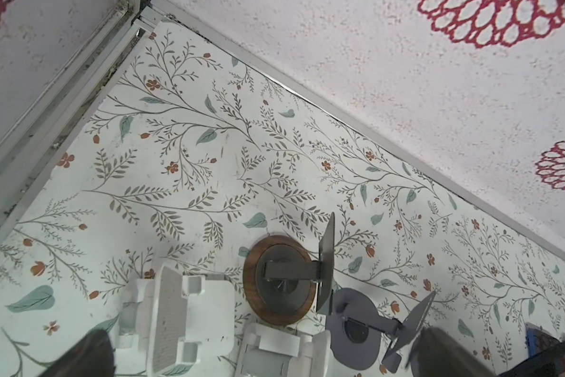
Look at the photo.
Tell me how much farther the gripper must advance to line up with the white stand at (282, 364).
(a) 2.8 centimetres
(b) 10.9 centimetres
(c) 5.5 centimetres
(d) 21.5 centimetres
b
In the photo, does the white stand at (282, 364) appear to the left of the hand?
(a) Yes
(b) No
b
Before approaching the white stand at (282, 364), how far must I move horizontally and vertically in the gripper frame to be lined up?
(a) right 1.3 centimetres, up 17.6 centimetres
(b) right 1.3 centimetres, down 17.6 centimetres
b
